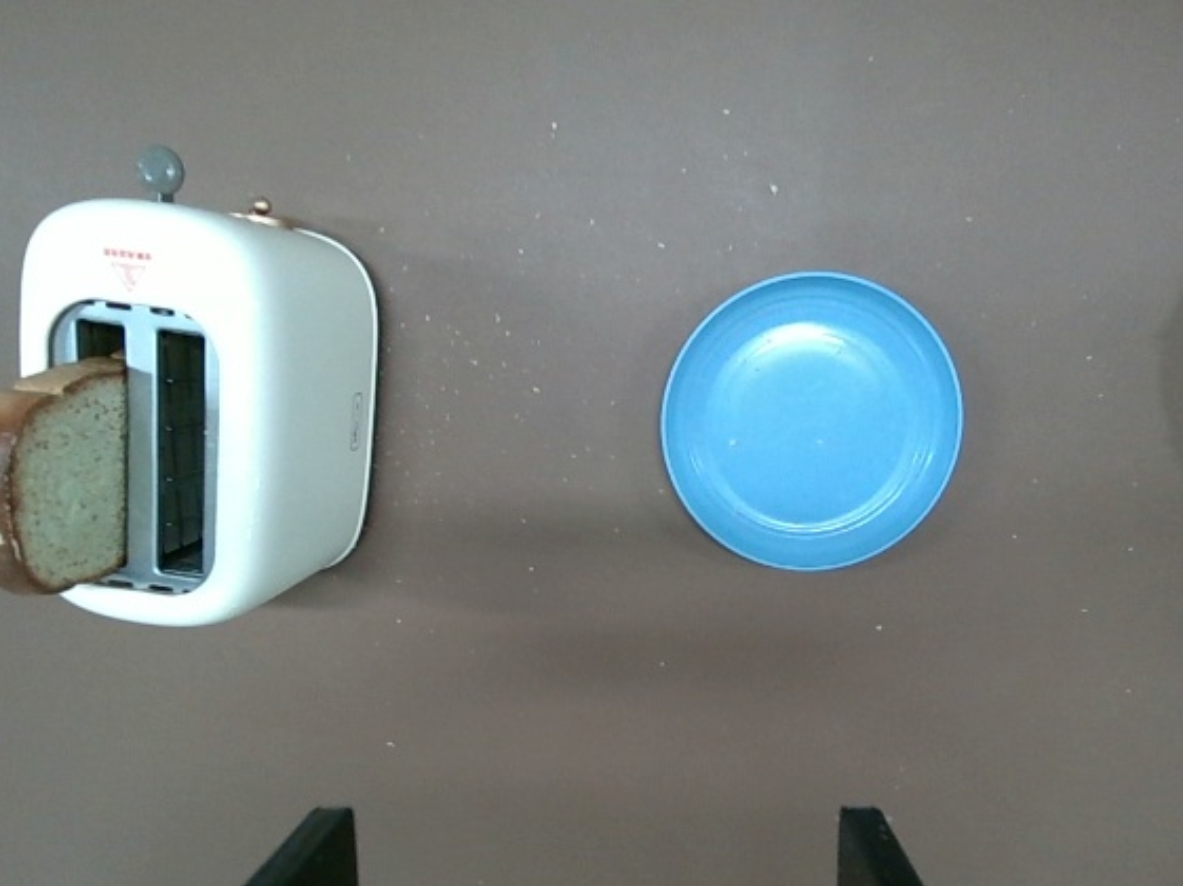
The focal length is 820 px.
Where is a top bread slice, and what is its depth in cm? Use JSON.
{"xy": [47, 437], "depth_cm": 36.8}
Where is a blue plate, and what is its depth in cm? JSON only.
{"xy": [810, 427], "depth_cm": 55.8}
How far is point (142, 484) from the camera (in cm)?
42.8
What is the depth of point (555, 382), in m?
0.566
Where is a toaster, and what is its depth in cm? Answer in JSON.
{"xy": [239, 317], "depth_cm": 40.6}
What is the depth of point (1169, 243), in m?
0.533
